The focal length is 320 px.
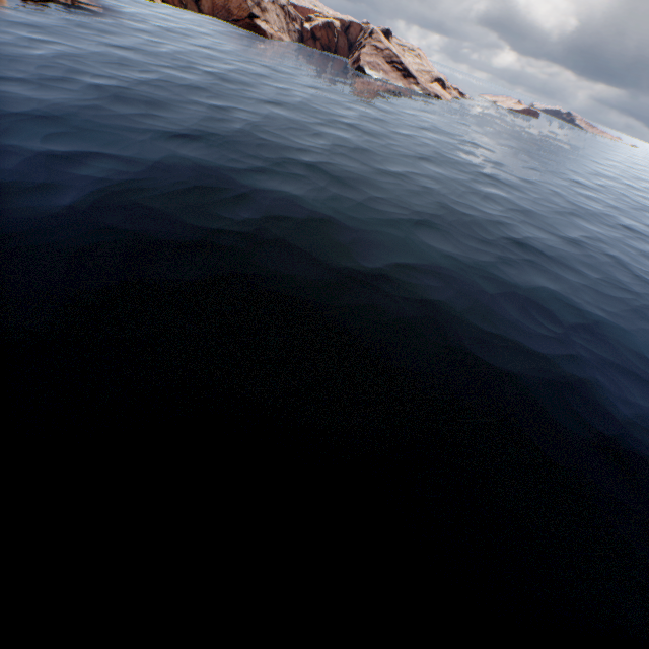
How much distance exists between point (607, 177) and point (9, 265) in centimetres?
10152

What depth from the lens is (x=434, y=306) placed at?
18.0m

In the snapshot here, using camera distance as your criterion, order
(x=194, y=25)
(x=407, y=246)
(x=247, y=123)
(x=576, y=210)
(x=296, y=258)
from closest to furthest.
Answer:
(x=296, y=258) → (x=407, y=246) → (x=247, y=123) → (x=576, y=210) → (x=194, y=25)

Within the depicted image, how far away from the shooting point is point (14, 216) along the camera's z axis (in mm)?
14352

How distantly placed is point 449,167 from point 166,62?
38.3 meters

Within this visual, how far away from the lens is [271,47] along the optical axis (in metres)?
79.1

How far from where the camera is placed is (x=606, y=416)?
50.2ft

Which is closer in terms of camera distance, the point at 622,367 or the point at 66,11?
the point at 622,367

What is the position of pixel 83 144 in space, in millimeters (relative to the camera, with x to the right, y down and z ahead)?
(-15273, -11414, 20578)

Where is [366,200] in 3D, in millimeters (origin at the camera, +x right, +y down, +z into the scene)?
(3427, -10115, 26422)

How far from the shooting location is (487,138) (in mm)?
67000

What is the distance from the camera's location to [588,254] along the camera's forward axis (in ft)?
104

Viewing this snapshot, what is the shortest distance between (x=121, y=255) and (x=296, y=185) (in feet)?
48.1

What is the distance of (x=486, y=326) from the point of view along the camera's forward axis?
18.0 metres

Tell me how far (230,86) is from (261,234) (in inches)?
1360

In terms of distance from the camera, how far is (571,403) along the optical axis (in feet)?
50.3

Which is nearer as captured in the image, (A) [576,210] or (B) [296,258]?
(B) [296,258]

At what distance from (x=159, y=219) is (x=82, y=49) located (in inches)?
1397

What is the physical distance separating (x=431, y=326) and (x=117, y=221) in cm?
1654

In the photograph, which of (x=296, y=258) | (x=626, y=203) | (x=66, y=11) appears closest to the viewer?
(x=296, y=258)

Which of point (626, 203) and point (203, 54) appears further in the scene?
point (626, 203)

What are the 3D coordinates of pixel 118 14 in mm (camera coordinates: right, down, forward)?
(-35473, -53254, 55781)

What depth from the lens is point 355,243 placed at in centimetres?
2078
